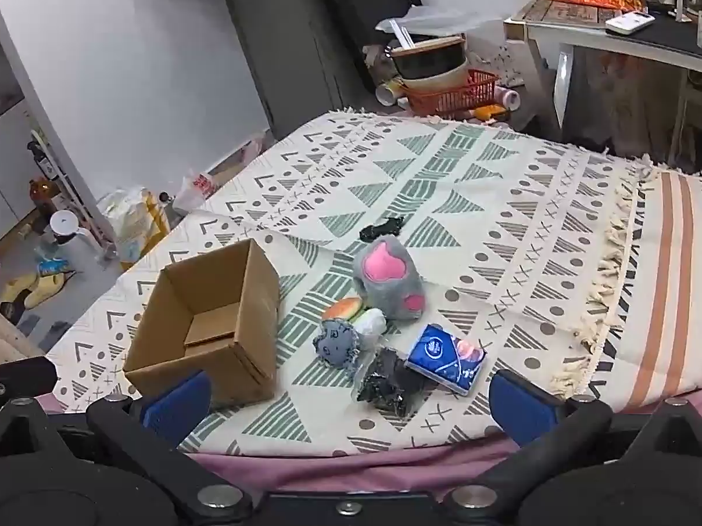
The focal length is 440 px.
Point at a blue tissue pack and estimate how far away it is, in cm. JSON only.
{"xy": [440, 356], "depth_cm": 43.3}
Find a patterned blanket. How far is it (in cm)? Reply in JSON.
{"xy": [586, 267], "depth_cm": 50.7}
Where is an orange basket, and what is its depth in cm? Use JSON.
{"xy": [476, 92], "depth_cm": 87.0}
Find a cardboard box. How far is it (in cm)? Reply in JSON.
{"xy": [211, 312], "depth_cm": 63.1}
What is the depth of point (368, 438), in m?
0.422
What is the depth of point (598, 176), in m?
0.617
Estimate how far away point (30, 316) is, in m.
1.542
